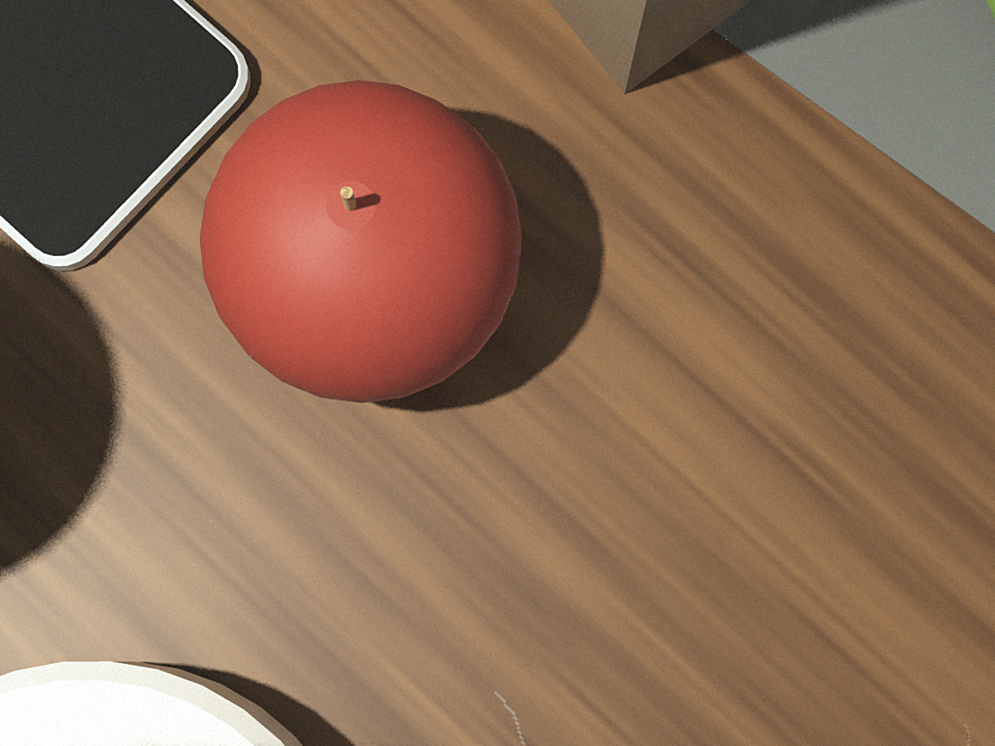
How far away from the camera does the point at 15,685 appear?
381 mm

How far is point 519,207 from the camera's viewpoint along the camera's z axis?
0.433m

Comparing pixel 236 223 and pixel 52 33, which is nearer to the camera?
pixel 236 223

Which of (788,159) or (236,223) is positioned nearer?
(236,223)

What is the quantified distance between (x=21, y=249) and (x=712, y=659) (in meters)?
0.192

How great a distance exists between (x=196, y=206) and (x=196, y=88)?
0.093ft

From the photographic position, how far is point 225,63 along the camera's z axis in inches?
16.93

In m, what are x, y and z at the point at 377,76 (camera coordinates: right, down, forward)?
(-0.029, -0.073, 0.438)

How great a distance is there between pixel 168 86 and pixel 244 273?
7.9 centimetres

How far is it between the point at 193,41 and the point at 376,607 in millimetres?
143

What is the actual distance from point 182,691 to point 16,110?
147mm

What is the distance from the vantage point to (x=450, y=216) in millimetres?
370

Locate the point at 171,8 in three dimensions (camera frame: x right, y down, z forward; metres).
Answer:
(-0.079, -0.088, 0.432)

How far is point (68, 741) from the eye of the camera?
1.241ft

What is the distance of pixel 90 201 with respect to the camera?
0.425 metres

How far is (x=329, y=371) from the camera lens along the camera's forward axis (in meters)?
0.378

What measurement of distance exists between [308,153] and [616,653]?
0.138 metres

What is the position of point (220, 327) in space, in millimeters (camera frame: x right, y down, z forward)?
(-66, -11, 428)

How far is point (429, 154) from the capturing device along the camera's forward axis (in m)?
0.372

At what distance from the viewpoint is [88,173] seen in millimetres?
426
